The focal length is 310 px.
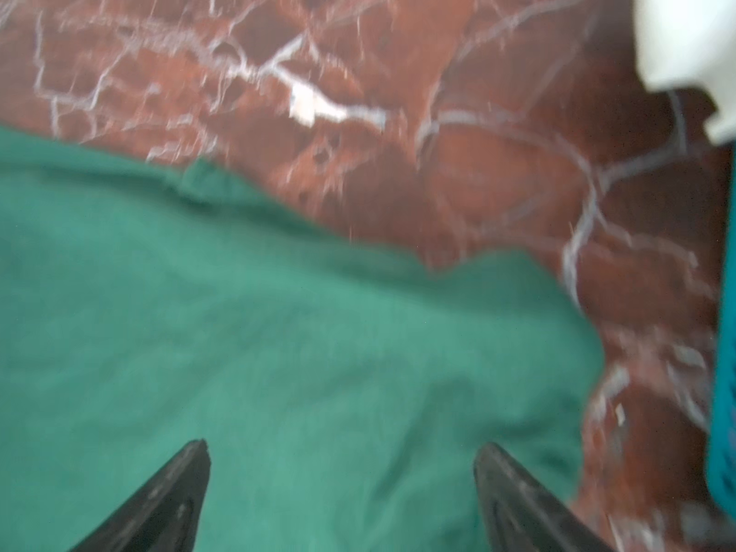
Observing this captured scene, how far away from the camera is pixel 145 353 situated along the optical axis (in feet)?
0.650

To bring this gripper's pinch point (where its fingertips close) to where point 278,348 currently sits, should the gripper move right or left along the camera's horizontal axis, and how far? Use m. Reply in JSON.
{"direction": "left", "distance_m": 0.049}

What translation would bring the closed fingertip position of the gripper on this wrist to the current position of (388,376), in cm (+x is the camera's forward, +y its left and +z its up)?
(10.3, -2.2, -0.8)

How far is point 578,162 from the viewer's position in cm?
19.6

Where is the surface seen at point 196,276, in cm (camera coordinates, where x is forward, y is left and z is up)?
(19.8, 11.5, 0.0)

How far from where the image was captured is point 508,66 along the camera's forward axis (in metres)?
0.197

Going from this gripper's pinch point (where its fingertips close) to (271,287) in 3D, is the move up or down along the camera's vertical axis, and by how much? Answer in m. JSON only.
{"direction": "up", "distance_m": 0.044}

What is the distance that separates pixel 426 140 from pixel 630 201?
12.1 cm

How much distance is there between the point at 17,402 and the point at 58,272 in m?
0.093

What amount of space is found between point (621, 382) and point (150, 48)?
35.9cm

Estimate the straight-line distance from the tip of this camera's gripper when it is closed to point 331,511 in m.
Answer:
0.137

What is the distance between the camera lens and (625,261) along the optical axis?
0.196 m

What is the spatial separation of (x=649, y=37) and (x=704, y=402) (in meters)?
0.183

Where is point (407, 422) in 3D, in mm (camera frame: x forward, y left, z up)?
(196, -23, -85)

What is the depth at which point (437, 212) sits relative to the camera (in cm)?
19.7

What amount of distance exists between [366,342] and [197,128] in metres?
0.174

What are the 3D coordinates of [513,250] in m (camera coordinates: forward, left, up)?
(0.197, -0.086, 0.014)

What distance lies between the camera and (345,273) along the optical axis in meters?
0.197

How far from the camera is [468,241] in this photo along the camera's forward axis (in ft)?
0.646

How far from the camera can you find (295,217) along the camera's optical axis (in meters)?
0.198

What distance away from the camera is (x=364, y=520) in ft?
0.643

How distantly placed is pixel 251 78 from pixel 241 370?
0.180 meters
